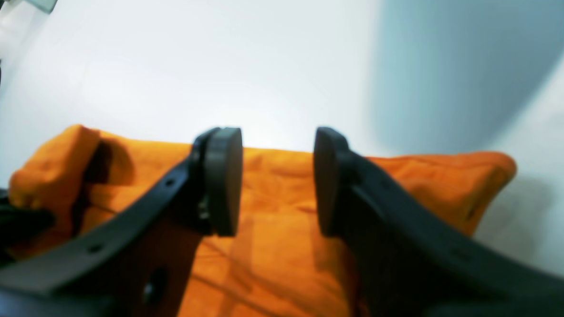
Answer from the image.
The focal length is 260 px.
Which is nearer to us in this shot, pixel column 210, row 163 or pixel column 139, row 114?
Pixel column 210, row 163 is the nearer one.
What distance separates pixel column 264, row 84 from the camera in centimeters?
Roughly 22.8 cm from the viewpoint.
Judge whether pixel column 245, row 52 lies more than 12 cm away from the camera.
yes
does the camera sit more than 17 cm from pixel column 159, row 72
yes
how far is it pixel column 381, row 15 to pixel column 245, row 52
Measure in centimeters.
12.1 cm
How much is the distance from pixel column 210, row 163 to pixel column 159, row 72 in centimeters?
Somewhere around 27.1 cm.
